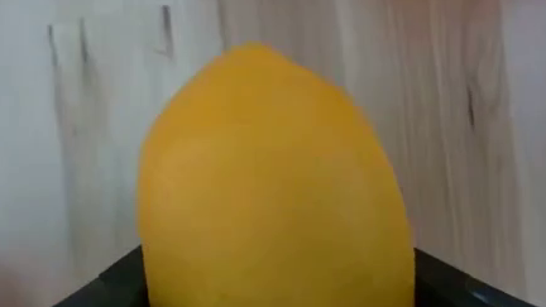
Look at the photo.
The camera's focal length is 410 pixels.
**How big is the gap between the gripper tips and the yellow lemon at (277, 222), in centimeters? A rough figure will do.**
5 centimeters

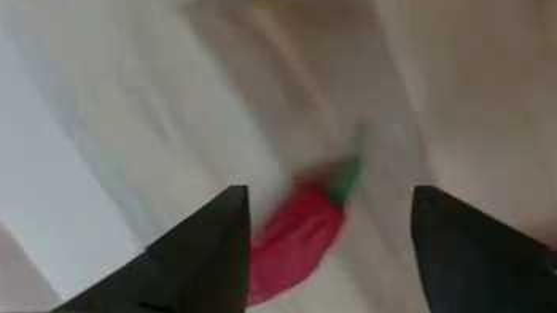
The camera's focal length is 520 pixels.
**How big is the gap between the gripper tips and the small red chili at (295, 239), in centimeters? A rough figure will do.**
2 centimeters

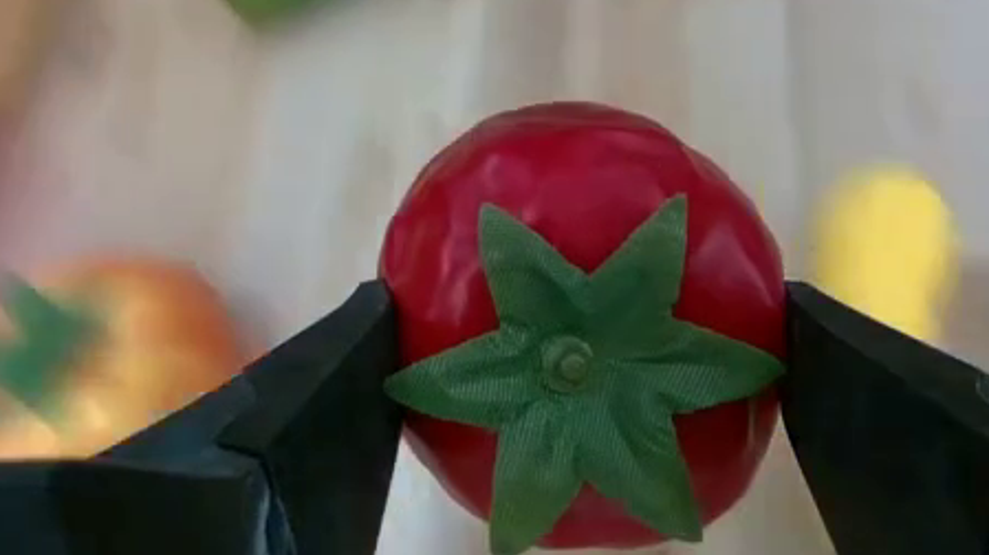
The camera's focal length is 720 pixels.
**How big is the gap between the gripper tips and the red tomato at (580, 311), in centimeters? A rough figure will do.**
2 centimeters

